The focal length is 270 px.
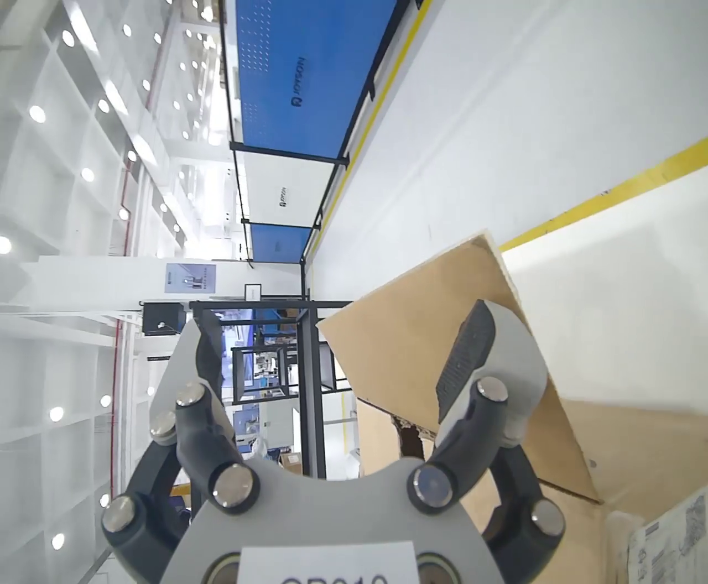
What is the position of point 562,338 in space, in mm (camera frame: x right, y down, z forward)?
(211, 49, 256)

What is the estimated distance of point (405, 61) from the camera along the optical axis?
1858mm

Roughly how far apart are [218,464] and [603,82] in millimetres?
1206

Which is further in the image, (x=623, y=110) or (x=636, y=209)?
(x=623, y=110)

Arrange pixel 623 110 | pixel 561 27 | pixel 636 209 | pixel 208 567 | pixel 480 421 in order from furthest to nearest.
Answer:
pixel 561 27 → pixel 623 110 → pixel 636 209 → pixel 480 421 → pixel 208 567

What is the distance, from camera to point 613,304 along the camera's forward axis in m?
0.215

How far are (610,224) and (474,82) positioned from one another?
4.639 feet

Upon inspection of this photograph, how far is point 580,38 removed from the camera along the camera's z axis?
0.752m

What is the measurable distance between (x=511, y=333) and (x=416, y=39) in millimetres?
2414

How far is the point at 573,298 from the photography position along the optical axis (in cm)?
24.8

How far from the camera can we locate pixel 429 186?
5.050ft

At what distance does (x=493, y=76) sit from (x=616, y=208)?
1310 mm

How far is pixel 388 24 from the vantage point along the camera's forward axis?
1.695 meters

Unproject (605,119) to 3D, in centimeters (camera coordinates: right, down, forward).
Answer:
(75.0, -49.3, 70.5)

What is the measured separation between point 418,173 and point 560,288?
1585 millimetres

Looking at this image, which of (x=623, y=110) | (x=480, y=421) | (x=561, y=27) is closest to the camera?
(x=480, y=421)

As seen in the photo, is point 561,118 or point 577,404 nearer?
point 577,404

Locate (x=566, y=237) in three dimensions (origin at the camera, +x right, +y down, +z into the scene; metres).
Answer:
(0.216, -0.051, 0.255)

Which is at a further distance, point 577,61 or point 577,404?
point 577,61

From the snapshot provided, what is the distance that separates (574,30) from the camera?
30.25 inches

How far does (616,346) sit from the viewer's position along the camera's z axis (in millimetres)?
211

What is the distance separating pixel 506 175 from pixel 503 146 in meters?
0.127

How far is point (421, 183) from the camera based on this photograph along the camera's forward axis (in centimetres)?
162.5
